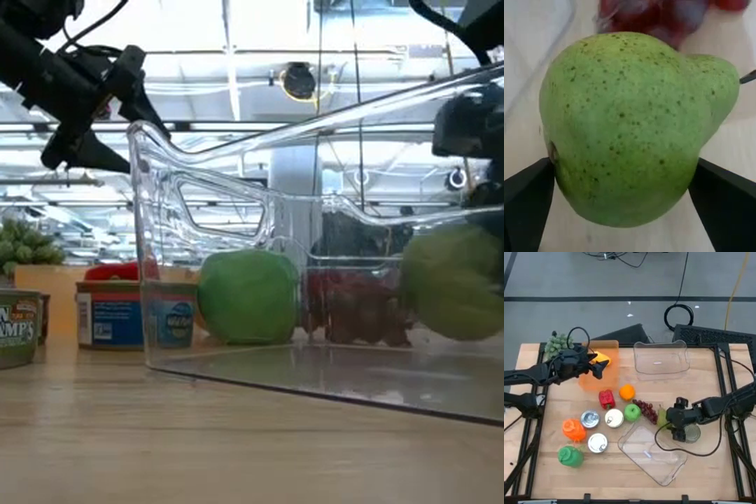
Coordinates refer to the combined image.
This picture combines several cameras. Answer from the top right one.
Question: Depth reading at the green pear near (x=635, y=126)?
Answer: 7.1 cm

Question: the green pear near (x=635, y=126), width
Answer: 6.3 cm

